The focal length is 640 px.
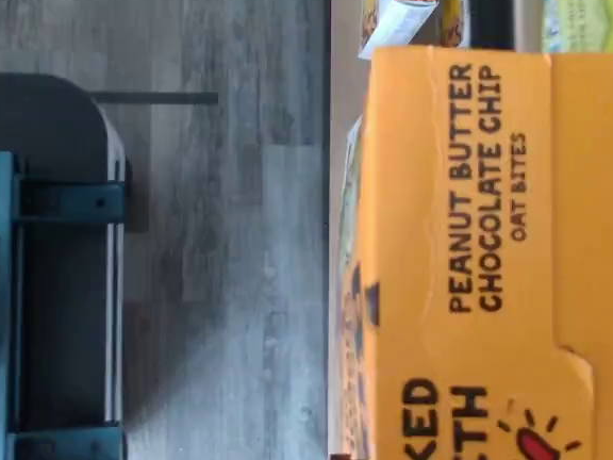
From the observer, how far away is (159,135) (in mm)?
1016

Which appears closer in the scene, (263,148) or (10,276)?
(10,276)

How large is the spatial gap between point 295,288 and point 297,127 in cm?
26.0

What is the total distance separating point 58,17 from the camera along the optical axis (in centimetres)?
102.1

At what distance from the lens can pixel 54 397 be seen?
645 mm

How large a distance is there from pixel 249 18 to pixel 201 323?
0.495m

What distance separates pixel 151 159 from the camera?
3.317 ft

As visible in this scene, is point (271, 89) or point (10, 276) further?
point (271, 89)

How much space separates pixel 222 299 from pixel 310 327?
14.3 centimetres

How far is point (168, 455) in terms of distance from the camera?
96.5cm

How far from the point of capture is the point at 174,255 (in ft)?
3.275

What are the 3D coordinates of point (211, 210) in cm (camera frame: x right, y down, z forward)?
(-15.0, -3.1, 101.2)

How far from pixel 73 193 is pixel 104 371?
181 millimetres

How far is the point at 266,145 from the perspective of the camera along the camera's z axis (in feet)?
3.387

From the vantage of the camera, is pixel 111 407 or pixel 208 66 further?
pixel 208 66

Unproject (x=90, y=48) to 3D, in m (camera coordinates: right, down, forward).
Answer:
(-0.337, -0.284, 1.021)

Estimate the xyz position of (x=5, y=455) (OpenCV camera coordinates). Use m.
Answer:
(-0.270, 0.202, 0.584)

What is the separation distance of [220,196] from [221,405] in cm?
32.1

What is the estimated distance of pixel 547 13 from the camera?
0.299m

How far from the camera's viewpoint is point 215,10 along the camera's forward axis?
1.048 m

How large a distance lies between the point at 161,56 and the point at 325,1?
0.284 metres
